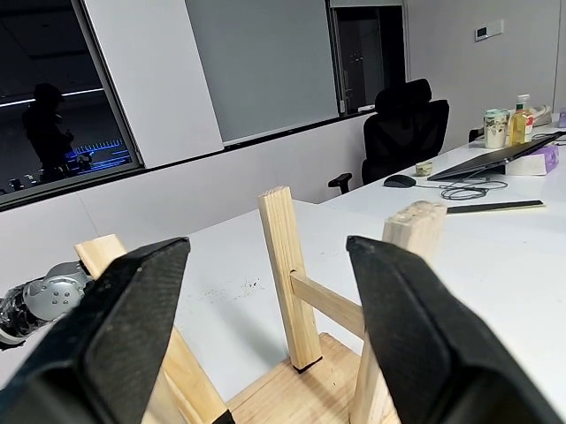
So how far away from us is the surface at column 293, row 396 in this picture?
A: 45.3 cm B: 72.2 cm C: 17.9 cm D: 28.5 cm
D
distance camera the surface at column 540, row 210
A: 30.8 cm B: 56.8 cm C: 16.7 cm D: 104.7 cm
B
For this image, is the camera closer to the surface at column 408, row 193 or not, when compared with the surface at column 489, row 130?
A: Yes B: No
A
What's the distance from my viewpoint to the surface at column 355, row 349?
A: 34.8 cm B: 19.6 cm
A
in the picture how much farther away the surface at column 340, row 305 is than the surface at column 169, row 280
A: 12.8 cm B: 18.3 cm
A
